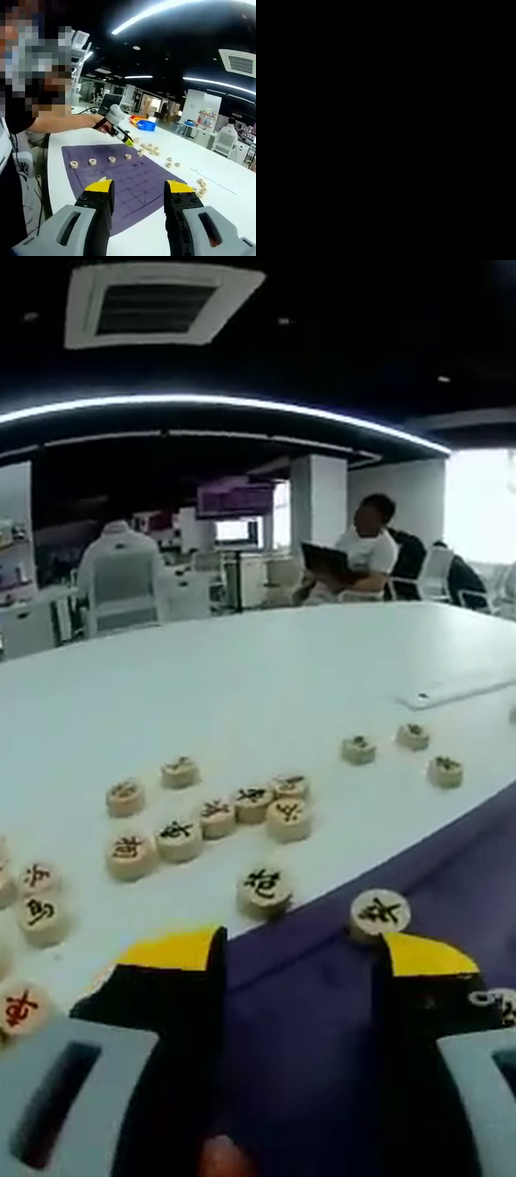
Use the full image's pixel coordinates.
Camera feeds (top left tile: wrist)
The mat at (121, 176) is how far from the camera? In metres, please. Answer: 0.34 m
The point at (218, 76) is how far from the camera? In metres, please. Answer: 2.30 m
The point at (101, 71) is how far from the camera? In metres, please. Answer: 4.98 m
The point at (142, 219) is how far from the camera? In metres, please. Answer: 0.19 m
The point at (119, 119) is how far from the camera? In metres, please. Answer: 0.48 m
